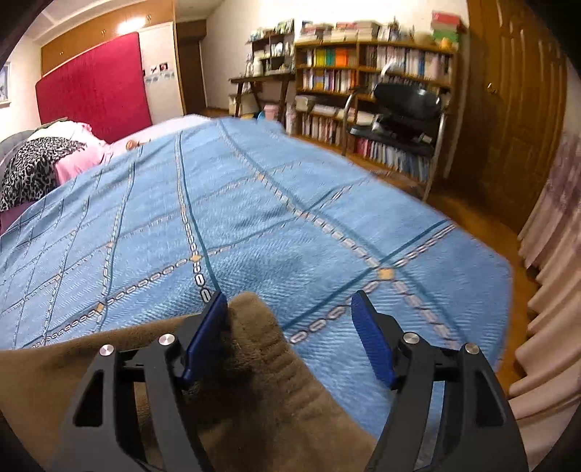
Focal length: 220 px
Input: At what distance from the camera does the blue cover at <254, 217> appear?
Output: approx. 26.4 cm
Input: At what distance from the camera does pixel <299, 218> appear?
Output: approx. 24.8 cm
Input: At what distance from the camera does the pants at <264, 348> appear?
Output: approx. 11.0 cm
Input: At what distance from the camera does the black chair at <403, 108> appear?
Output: approx. 101.6 cm
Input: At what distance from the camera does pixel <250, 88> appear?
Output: approx. 284.1 cm
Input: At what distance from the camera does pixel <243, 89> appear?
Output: approx. 282.9 cm
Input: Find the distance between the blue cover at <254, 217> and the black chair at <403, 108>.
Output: approx. 126.4 cm
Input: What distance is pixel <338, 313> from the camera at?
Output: approx. 14.8 cm
